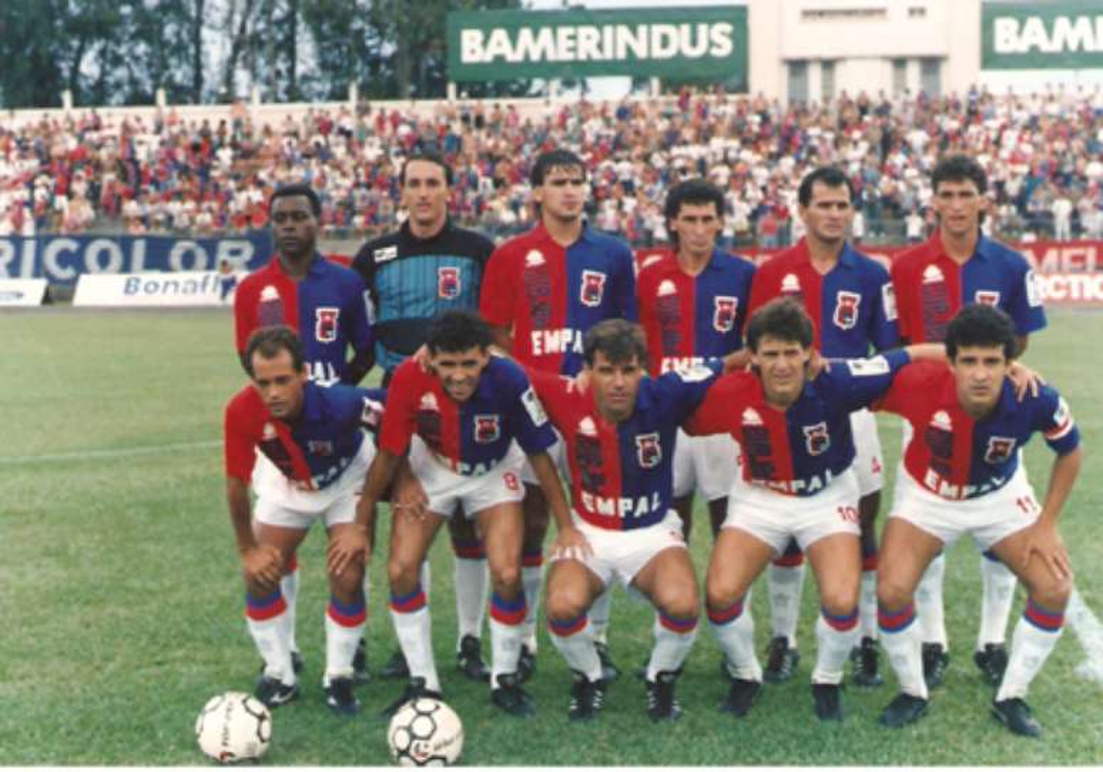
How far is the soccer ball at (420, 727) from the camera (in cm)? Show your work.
Opposite edges: (386, 732), (464, 732)
Real size ≈ 27.6 cm
Apparent size = 464 - 386 = 78 px
Focal length ≈ 1290 px
Distance = focal length × real size / apparent size = 1290 × 27.6 / 78 = 456.5 cm
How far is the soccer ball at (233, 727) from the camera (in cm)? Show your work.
Opposite edges: (194, 727), (272, 727)
Real size ≈ 28.1 cm
Apparent size = 272 - 194 = 78 px
Distance = focal length × real size / apparent size = 1290 × 28.1 / 78 = 464.7 cm
